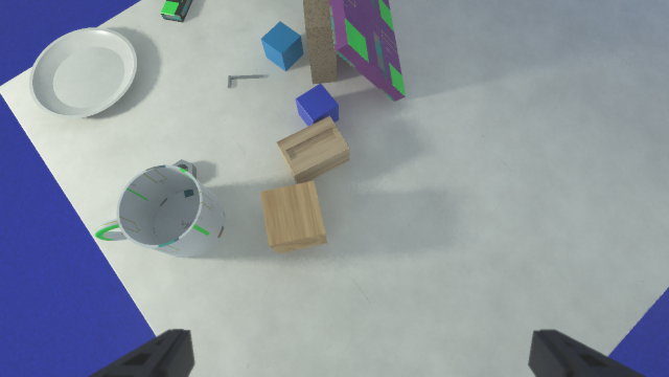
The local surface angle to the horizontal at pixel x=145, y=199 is 90°.
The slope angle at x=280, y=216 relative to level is 0°.
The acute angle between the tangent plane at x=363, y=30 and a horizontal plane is 55°.
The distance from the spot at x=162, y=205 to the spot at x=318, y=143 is 0.199 meters.
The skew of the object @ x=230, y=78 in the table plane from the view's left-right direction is 2°.
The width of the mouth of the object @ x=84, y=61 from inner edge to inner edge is 0.132 meters.
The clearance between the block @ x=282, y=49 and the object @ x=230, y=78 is 0.024 meters.
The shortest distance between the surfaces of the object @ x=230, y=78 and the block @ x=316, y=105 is 0.074 meters.
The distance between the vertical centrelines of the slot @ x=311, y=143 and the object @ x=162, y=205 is 0.167 meters.
